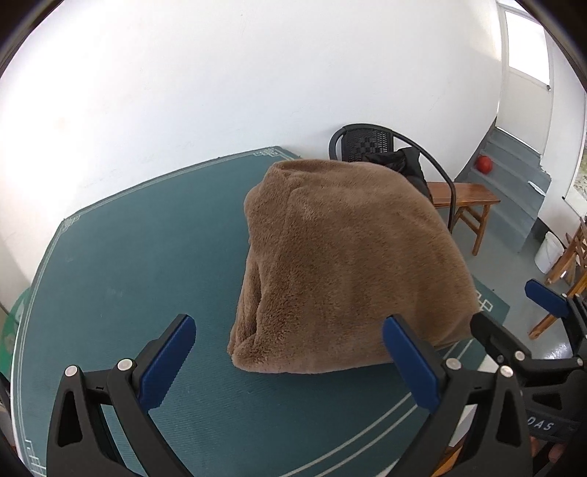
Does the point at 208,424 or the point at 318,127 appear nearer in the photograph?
the point at 208,424

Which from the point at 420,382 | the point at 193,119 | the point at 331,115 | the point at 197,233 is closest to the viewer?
the point at 420,382

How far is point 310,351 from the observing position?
0.147 metres

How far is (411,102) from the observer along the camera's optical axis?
855mm

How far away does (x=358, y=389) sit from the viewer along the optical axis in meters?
0.199

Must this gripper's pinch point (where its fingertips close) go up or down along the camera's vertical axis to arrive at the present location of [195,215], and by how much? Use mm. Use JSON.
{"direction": "up", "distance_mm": 103}

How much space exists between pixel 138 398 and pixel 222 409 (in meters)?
0.173

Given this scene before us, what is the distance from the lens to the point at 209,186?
51.9 cm

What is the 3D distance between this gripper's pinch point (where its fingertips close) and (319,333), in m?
0.035

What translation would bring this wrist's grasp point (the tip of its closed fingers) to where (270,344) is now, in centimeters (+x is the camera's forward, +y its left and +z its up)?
(1.2, 1.3, -3.0)

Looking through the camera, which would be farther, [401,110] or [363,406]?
[401,110]

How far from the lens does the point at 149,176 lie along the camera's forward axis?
538 millimetres

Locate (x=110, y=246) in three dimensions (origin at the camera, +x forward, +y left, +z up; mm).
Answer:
(360, 376, 6)

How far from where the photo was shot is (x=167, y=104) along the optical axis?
445mm

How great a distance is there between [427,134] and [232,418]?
1.546 meters

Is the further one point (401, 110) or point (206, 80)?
point (401, 110)

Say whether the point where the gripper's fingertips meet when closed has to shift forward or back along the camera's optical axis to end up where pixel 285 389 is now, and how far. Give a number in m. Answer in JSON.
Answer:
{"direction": "forward", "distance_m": 0.071}

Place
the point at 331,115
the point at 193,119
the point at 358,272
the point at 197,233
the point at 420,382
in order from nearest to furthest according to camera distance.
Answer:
the point at 420,382 < the point at 358,272 < the point at 197,233 < the point at 193,119 < the point at 331,115

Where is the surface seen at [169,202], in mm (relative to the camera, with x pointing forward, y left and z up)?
(472, 286, 111)

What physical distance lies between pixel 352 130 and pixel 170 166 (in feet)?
2.256

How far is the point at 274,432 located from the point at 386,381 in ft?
0.431

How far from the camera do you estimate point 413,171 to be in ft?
2.517

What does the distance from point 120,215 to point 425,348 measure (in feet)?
2.021

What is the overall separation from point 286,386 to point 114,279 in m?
0.323

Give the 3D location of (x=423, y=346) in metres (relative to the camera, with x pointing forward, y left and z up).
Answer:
(0.074, -0.054, -0.039)

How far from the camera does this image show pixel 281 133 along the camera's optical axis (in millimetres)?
692

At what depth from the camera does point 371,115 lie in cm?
80.9
